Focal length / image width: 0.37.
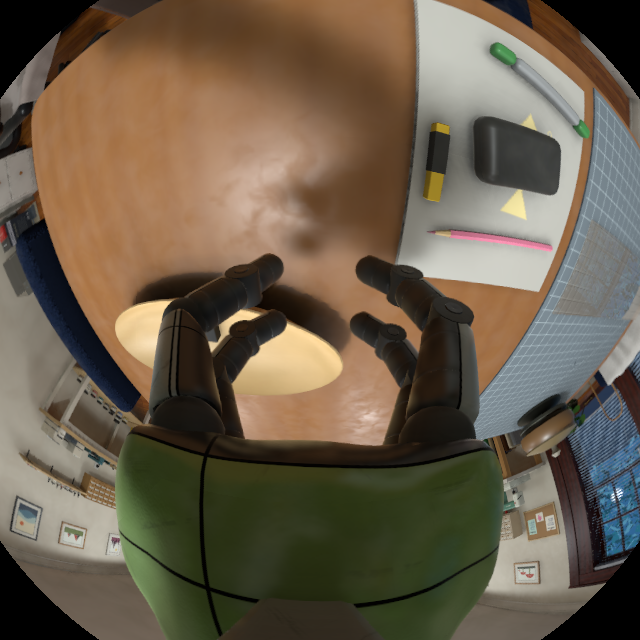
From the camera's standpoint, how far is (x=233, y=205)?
0.181 metres

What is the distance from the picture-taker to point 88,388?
1562 millimetres

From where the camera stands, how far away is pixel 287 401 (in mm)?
380

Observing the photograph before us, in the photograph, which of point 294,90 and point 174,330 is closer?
point 174,330

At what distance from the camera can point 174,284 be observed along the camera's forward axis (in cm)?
23.4

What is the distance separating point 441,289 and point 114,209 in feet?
1.236

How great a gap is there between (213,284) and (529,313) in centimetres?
38.0

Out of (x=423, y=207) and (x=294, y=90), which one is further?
(x=423, y=207)

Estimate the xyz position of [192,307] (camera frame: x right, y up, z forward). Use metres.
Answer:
(-0.047, 0.005, 0.078)

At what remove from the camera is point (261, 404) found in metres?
0.393

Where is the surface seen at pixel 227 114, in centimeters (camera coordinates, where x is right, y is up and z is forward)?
(-7.5, 16.6, 12.7)

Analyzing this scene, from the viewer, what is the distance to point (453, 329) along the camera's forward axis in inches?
2.59

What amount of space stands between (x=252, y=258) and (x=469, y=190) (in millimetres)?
212

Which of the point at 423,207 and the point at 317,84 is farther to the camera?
the point at 423,207

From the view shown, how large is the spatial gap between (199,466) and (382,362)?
11.81 inches

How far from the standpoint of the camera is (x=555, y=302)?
22.4 centimetres

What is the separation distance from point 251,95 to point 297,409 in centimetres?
43.8

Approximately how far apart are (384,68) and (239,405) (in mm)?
506

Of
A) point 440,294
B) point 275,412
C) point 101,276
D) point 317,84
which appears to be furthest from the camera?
point 275,412

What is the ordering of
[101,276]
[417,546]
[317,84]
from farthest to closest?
[101,276]
[317,84]
[417,546]

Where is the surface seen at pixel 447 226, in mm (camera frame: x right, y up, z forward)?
(115, 84, 178)

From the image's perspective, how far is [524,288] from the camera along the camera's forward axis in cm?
21.0

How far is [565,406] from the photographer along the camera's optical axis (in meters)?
0.385
